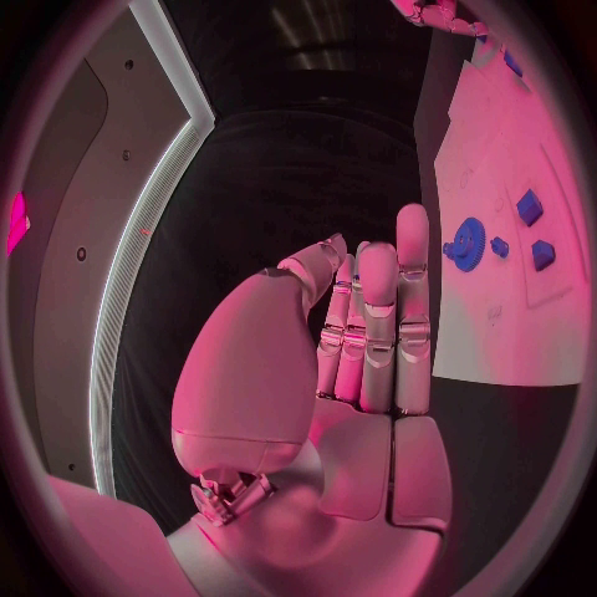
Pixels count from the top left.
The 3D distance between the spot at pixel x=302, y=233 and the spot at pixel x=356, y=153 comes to 47.1 cm.
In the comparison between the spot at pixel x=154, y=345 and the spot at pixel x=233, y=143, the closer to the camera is the spot at pixel x=154, y=345.
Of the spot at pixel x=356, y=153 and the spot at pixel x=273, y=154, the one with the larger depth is the spot at pixel x=273, y=154.
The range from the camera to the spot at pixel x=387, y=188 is 67.0 cm.
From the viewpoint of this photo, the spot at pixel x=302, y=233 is 73.3 cm away.
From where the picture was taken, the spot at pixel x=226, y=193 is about 90.2 cm away.
